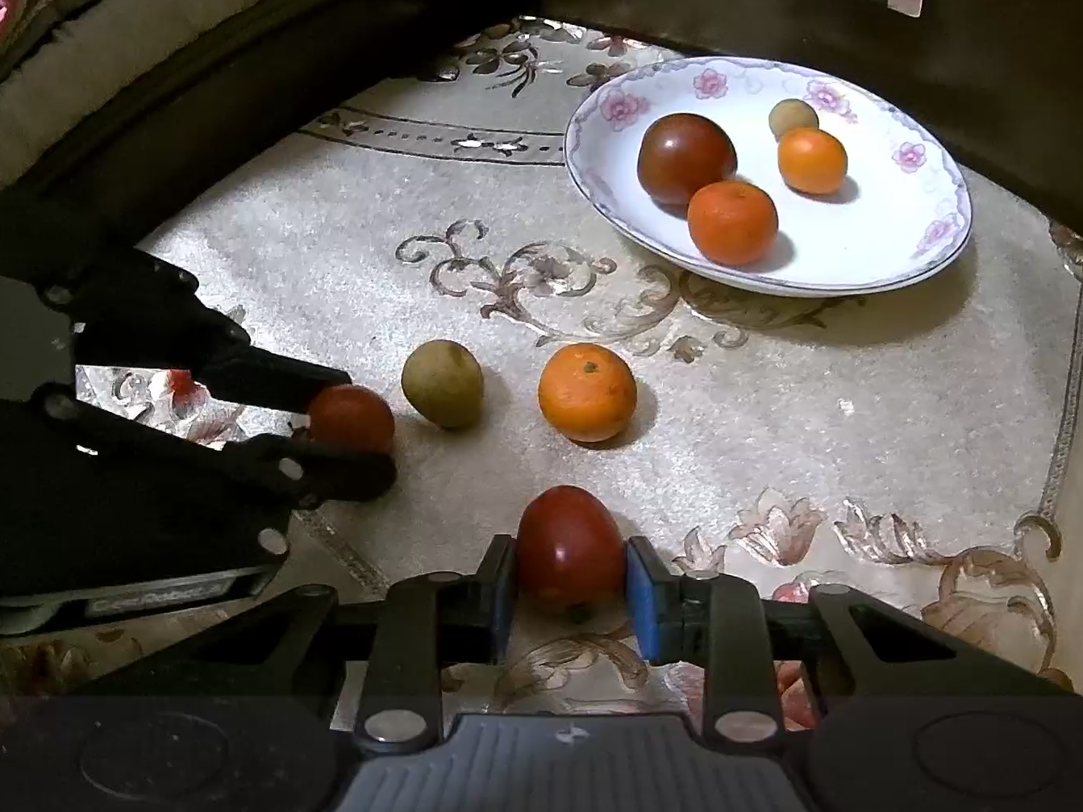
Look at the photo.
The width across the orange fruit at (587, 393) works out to 3.1cm.
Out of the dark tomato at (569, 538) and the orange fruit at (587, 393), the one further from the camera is the orange fruit.
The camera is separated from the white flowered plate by 22.9cm.
